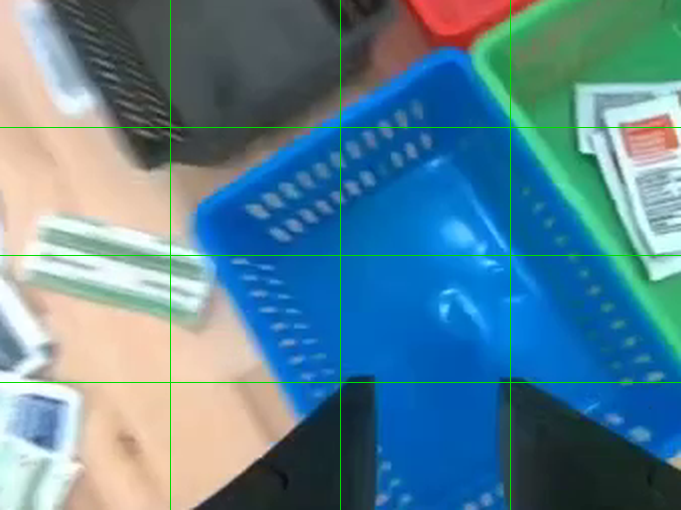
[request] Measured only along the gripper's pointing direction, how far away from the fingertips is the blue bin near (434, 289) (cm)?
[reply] Around 16.0cm forward.
